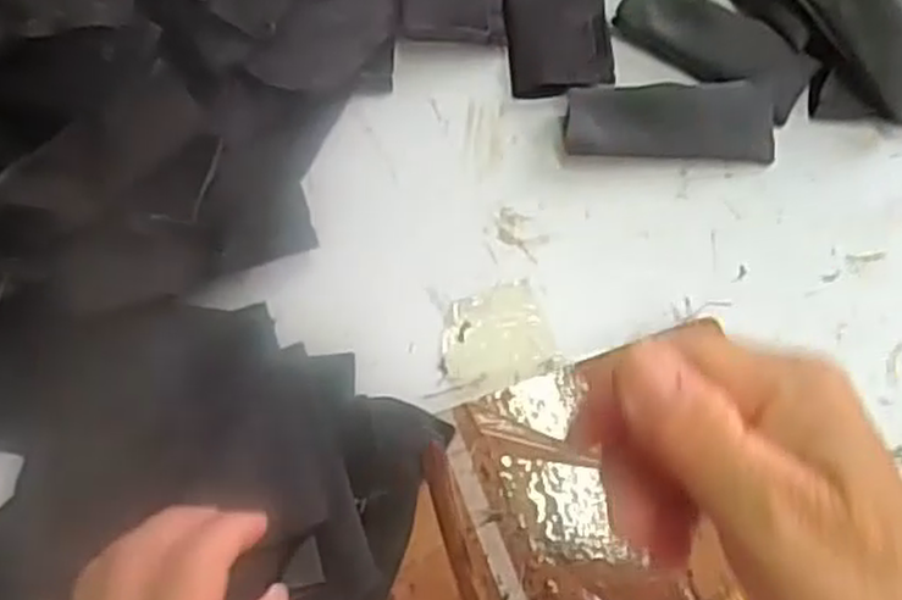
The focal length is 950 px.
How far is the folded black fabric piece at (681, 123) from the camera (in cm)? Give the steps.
Opposite edges: (565, 113), (774, 124)
True size ~ 10.4 cm
Apparent size = sqrt((774 - 565)**2 + (124 - 113)**2) = 209 px
Distance = focal length * true size / apparent size = 950 * 10.4 / 209 = 47.3 cm
